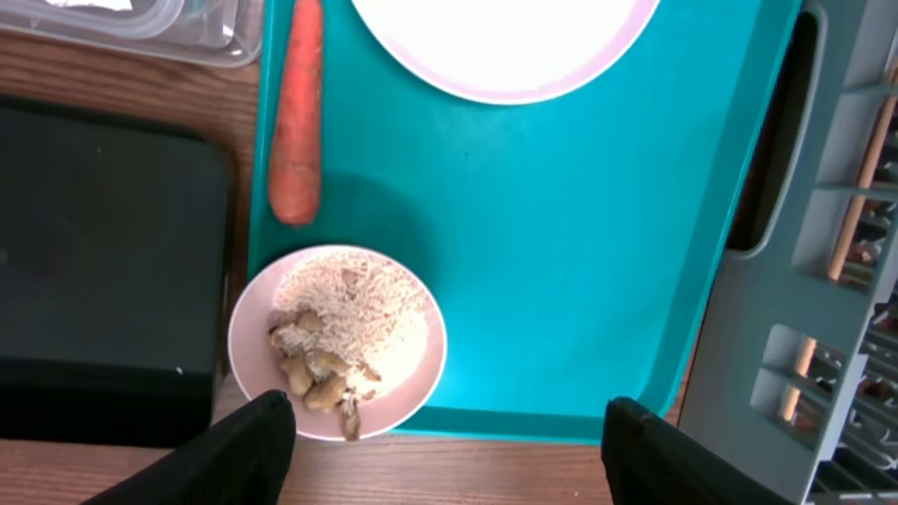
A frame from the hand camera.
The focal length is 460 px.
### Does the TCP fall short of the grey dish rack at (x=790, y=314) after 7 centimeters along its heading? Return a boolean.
true

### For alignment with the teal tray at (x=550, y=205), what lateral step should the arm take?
66 millimeters right, more or less.

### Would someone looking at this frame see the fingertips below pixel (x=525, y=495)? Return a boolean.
False.

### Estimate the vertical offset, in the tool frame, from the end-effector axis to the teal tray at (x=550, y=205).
The gripper's vertical error to the teal tray at (x=550, y=205), expressed in its own frame, is 30 millimeters down.

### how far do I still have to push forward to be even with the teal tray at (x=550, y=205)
The teal tray at (x=550, y=205): 210 millimeters.

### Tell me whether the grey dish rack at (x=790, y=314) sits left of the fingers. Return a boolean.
false

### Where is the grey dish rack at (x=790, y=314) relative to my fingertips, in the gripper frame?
The gripper should go 205 millimeters right, 80 millimeters down and 157 millimeters forward.

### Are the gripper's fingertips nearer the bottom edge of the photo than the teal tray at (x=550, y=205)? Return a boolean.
True.

